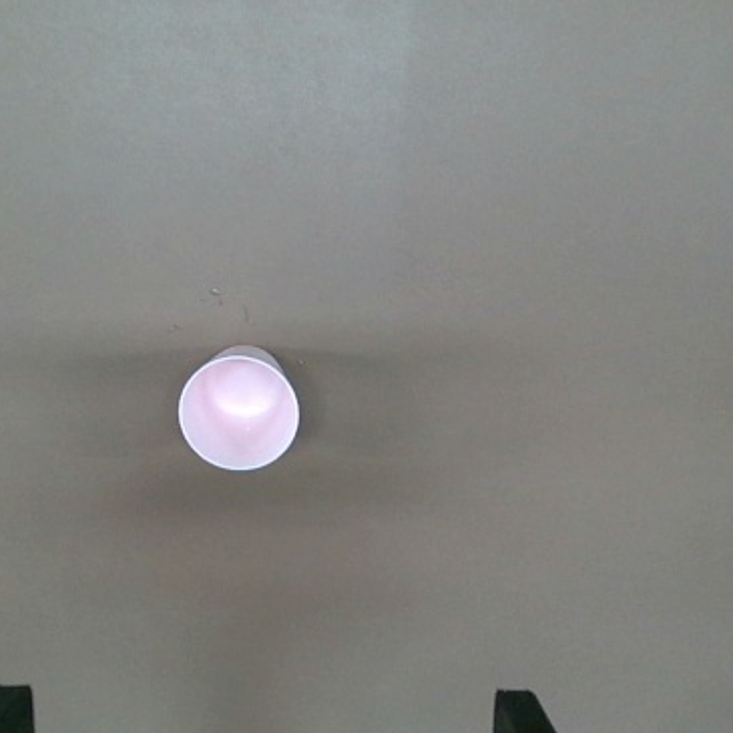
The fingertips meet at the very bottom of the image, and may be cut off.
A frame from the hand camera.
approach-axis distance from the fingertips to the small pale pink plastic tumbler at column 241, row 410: 40 cm.
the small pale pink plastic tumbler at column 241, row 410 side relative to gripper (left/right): Left.
